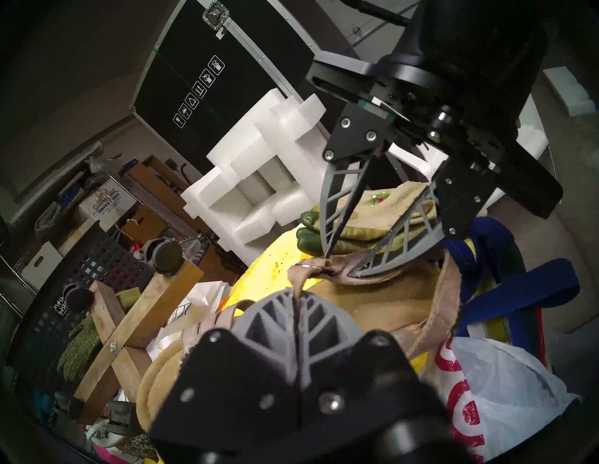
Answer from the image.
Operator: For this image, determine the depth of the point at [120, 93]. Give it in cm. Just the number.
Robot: 237.0
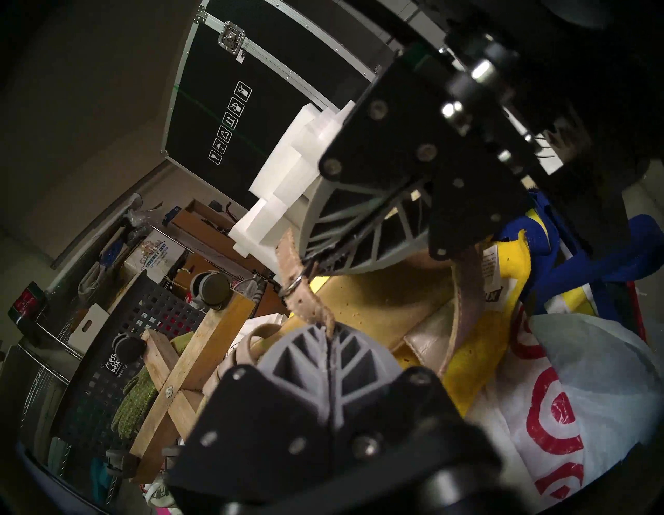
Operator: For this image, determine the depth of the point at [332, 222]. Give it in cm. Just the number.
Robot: 9.6
